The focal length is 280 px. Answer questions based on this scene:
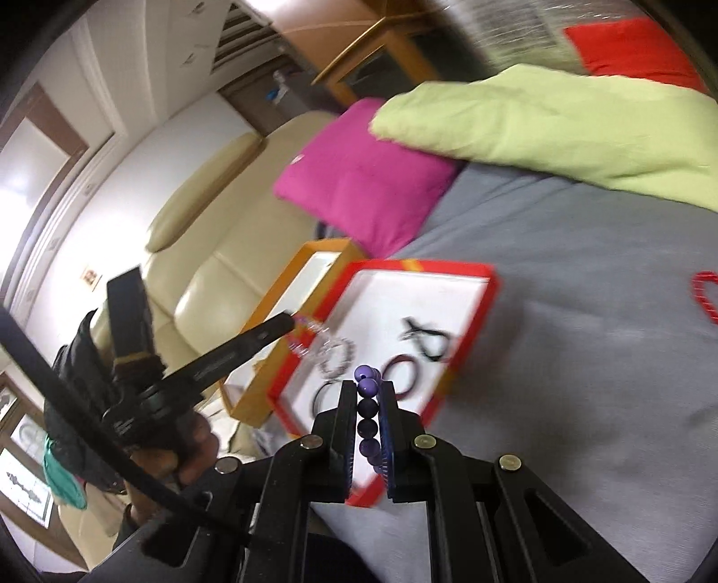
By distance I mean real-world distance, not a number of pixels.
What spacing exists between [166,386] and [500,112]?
0.467 m

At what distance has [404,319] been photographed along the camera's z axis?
12.87 inches

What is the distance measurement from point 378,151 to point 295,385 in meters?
0.434

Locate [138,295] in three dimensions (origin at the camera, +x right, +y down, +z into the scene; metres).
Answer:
(-0.145, -0.013, 0.134)

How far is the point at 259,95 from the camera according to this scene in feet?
10.047

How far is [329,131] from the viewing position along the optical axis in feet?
1.758

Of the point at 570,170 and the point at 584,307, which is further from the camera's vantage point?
the point at 570,170

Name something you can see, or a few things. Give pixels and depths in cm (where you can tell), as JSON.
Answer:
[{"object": "red tray", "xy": [489, 292], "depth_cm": 25.1}, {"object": "purple bead bracelet", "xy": [368, 417]}]

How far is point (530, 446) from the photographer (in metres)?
0.160

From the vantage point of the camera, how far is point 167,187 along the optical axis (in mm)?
2682

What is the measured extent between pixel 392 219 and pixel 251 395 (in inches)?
14.48

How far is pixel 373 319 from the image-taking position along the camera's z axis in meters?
0.369

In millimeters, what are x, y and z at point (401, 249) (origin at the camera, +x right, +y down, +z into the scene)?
(59, -104, 419)

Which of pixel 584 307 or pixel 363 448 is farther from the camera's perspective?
pixel 584 307

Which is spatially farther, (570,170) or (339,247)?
(339,247)

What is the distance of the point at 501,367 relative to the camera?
0.712 ft

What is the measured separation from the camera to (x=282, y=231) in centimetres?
63.3

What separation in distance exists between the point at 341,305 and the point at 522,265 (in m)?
0.283
